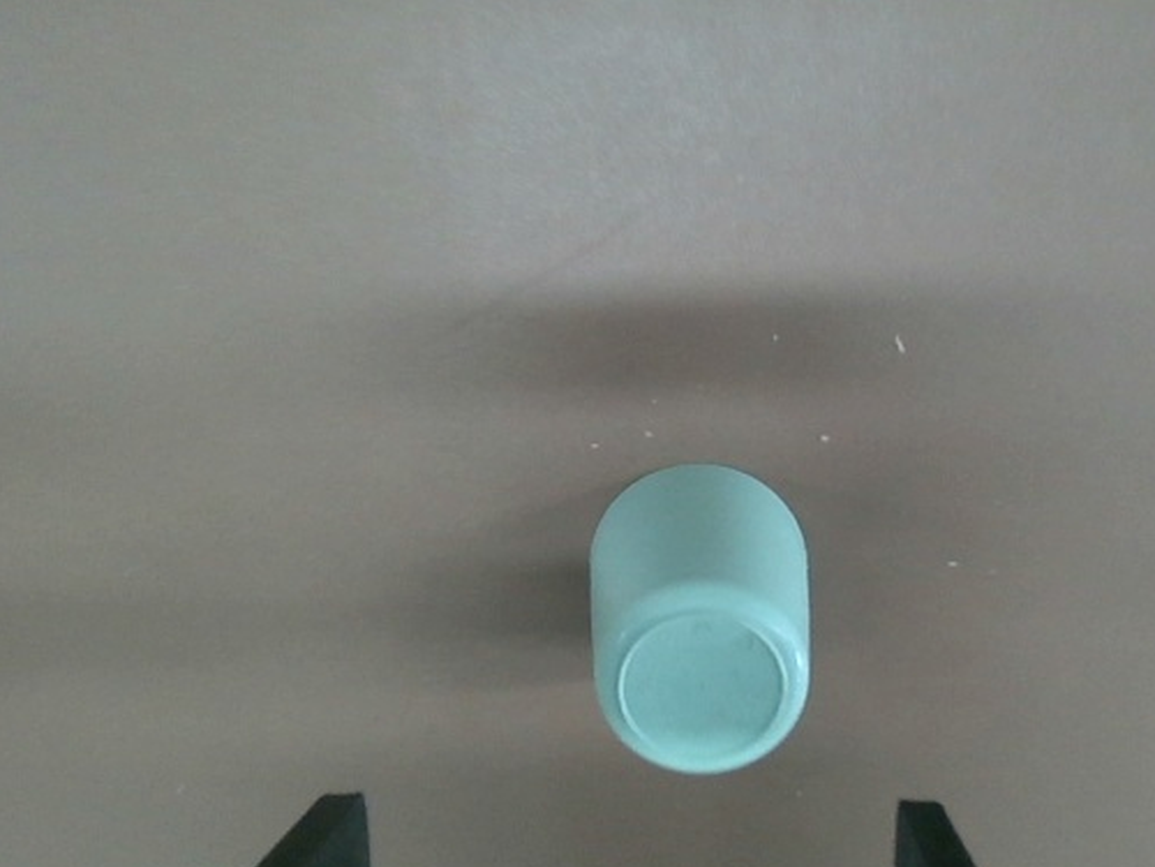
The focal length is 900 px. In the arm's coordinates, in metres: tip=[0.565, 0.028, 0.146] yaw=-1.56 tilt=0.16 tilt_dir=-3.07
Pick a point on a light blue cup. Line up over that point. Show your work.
Light blue cup: pixel (698, 544)
Spot straight below the gripper: (653, 658)
Gap right in the image ≈ 0.012 m
Gap up in the image ≈ 0.021 m
Image right, in the arm's axes = (cos(yaw), sin(yaw)) = (cos(-1.56), sin(-1.56)) = (0.011, -1.000)
Image up, in the arm's axes = (-sin(yaw), cos(yaw)) = (1.000, 0.011)
Move = gap right * image right + gap up * image up = 0.012 * (0.011, -1.000) + 0.021 * (1.000, 0.011) = (0.021, -0.012) m
New position = tip + move = (0.565, 0.028) + (0.021, -0.012) = (0.586, 0.016) m
Length of the move = sqrt(0.021^2 + (-0.012)^2) = 0.024 m
Lined up before moving (within 0.02 m)? 0.024 >= 0.02, so no
